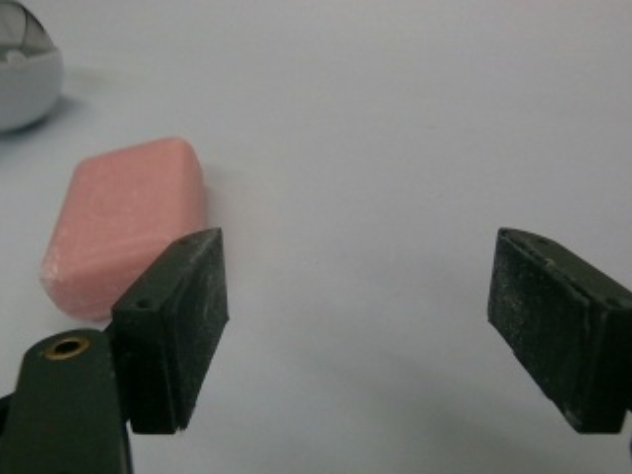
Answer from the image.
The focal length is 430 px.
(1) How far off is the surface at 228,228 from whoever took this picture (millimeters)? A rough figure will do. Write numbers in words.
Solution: One hundred eighty-two millimetres.
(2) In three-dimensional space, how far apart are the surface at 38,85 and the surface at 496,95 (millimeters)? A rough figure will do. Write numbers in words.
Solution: Two hundred sixty-six millimetres.
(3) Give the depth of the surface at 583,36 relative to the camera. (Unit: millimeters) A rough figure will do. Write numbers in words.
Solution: Two hundred fifty-three millimetres.
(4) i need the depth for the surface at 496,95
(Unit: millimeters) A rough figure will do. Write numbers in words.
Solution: Two hundred twenty-two millimetres.
